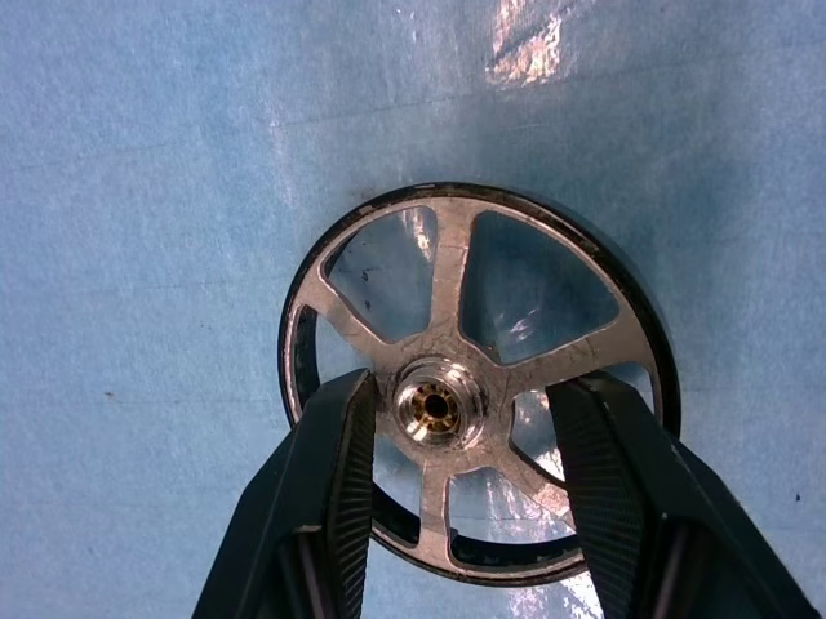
Ignore everything else; how wide is the hub seen at 436,396?
[A] 3 cm
[B] 2 cm
Answer: B
Checking: how far is the hub seen at 436,396 from my camera right now?
[A] 5 cm
[B] 2 cm
[C] 10 cm
[D] 21 cm
Answer: C
